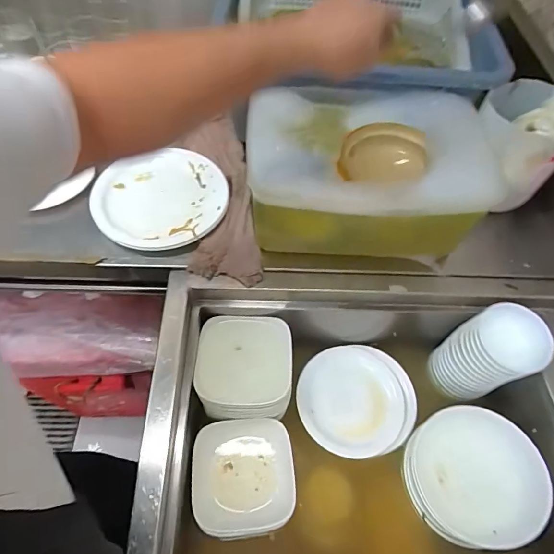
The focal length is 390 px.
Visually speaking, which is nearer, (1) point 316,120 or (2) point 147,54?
(2) point 147,54

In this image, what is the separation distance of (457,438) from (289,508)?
0.966 ft

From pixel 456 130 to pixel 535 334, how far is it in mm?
340

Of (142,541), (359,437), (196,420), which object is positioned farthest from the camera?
(359,437)

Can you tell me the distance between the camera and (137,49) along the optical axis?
0.321 metres

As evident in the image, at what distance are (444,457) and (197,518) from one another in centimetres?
39.5

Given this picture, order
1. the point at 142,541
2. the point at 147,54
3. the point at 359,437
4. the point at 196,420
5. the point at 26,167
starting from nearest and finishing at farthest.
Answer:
the point at 26,167 → the point at 147,54 → the point at 142,541 → the point at 196,420 → the point at 359,437

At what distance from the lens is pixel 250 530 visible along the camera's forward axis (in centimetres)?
53.9

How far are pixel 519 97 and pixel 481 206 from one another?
262mm

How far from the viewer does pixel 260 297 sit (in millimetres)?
631

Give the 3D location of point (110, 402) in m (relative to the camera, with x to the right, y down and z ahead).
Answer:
(-0.490, 0.368, 1.131)

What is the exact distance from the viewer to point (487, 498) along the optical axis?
0.576 meters

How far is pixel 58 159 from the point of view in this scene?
27.2 cm

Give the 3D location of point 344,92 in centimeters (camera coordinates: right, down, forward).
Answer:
(11.3, -30.8, 64.4)

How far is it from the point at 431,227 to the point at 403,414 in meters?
0.330

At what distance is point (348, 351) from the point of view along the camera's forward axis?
731 mm

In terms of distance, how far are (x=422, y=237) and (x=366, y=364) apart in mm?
260

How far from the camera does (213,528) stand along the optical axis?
535 millimetres

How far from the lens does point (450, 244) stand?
63.2cm

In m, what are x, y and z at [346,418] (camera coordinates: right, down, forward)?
(0.122, 0.248, 0.673)

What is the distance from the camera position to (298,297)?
0.628m

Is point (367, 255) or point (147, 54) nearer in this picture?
point (147, 54)
